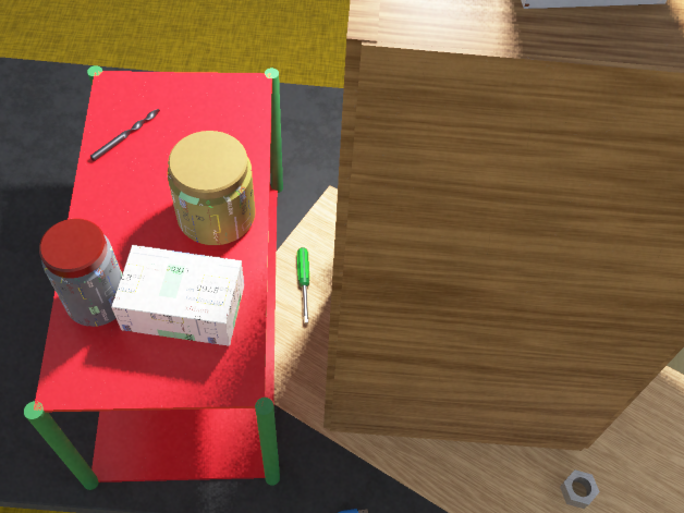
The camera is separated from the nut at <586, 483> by 988 millimetres.
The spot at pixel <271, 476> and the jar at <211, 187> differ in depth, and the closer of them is the jar at <211, 187>.
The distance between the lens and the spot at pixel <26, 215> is 1178 millimetres.
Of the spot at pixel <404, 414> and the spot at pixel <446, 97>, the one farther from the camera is the spot at pixel <404, 414>.
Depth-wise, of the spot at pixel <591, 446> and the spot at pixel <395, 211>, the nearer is the spot at pixel <395, 211>.
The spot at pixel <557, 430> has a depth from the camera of 967 millimetres.
